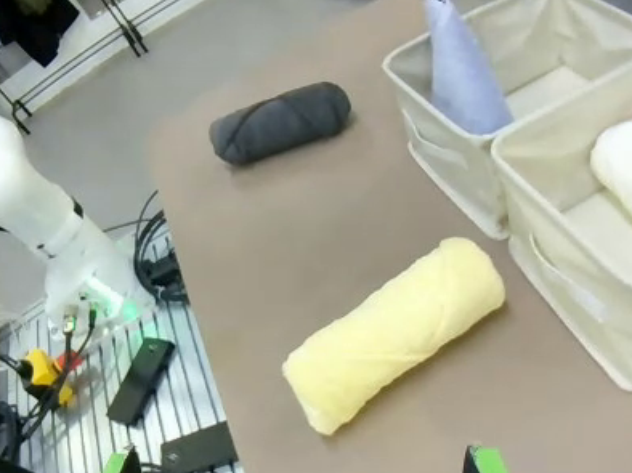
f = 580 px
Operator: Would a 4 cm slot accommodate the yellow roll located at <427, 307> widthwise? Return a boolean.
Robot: false
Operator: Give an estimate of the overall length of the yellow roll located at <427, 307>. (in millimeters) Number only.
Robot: 217
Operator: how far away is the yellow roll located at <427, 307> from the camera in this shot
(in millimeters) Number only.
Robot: 516
